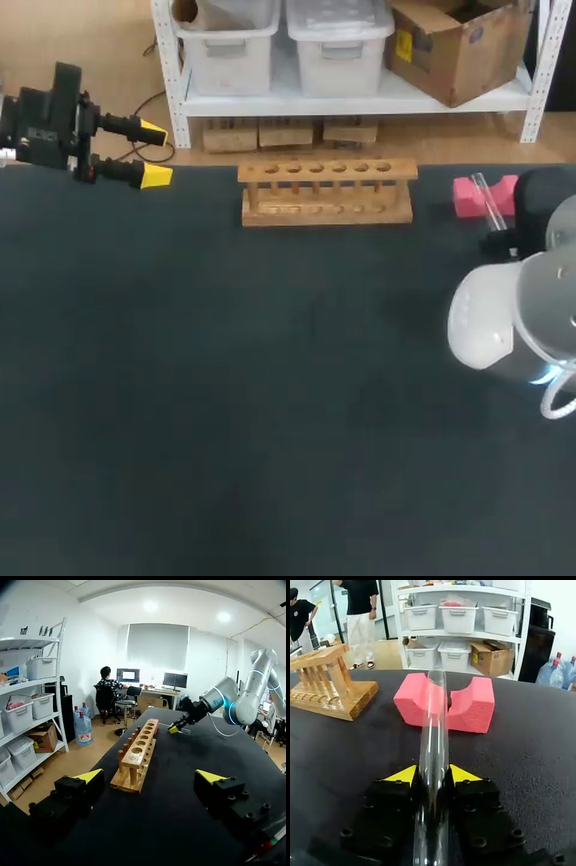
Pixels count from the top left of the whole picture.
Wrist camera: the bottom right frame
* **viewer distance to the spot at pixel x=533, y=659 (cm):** 118.5
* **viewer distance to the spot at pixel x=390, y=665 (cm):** 204.3
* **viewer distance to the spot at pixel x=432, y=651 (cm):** 133.1
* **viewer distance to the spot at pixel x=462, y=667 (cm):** 136.9
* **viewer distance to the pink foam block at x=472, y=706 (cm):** 12.5
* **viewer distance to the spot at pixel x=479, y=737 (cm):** 14.3
